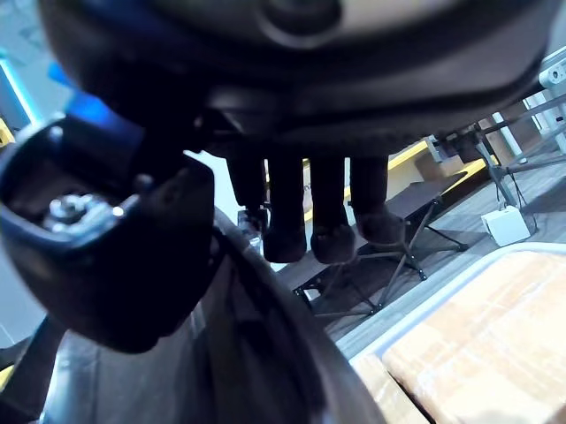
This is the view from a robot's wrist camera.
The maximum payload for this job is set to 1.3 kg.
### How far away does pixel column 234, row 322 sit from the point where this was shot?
Maybe 7.7 cm.

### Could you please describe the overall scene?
A dark mechanical hand fills much of the upper and left parts of the tilted view, with several black fingers pointing downward. A light brown surface with a pale edge appears at the lower right. Behind it are a grey floor, dark folding-style frames and a white box-shaped object with a cable.

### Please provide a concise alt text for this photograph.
A close-up view of a dark robotic hand with its fingers hanging down in an indoor workspace.

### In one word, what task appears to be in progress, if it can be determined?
Unclear

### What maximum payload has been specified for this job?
1.3 kg

